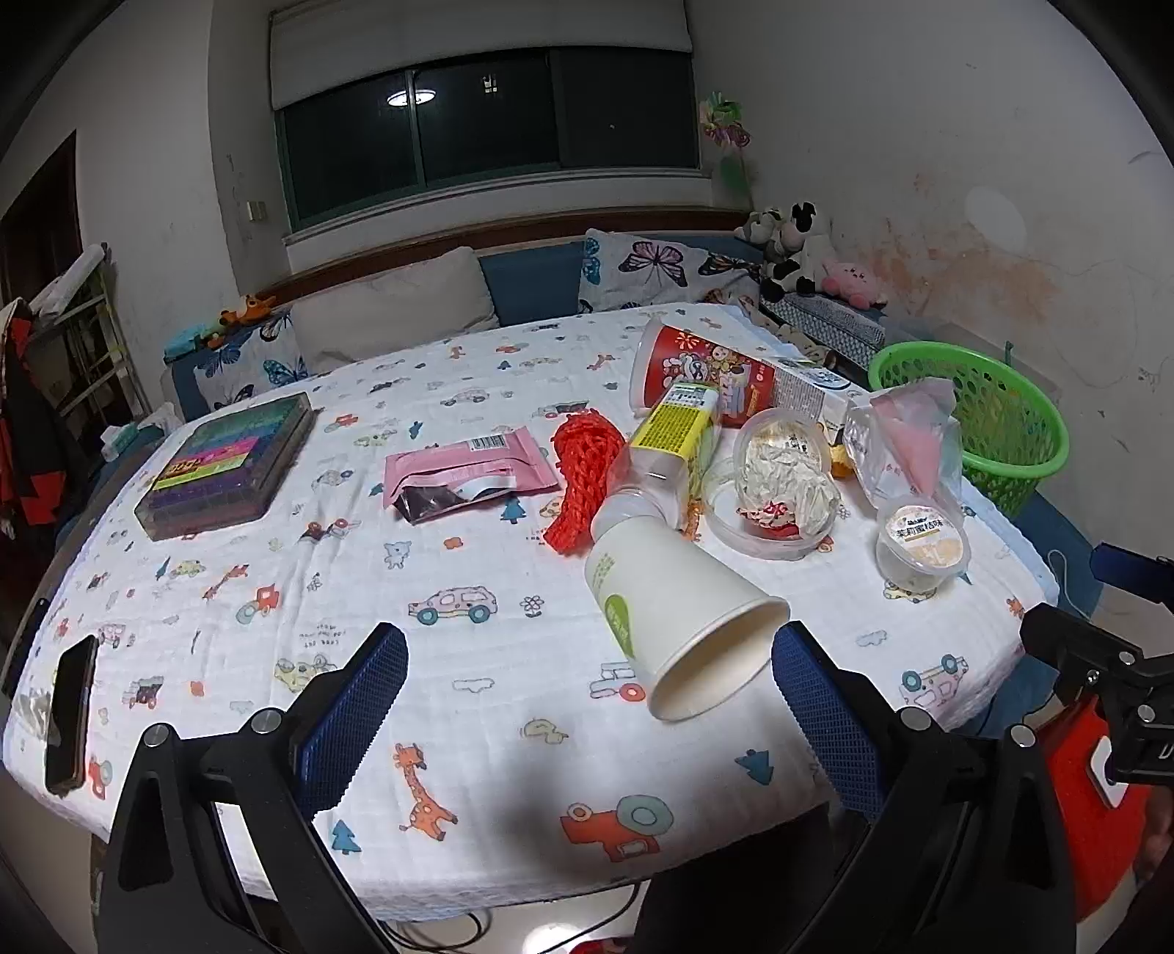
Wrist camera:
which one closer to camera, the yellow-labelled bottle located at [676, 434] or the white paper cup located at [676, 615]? the white paper cup
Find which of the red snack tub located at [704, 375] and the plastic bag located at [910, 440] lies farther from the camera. the red snack tub
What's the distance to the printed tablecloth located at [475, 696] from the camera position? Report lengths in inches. 8.1 inches
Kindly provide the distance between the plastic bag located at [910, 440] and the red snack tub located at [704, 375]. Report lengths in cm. 17.1 centimeters
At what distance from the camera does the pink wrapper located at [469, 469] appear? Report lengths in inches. 12.4 inches
